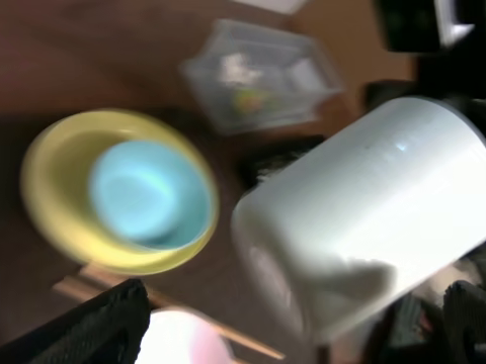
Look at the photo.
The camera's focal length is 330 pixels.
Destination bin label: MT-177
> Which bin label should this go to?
It should go to the bin labelled MT-177.
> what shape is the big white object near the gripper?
Roughly cylindrical
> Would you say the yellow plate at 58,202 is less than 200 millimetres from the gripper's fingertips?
No.
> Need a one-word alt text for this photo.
Tableware
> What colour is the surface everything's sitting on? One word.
Brown
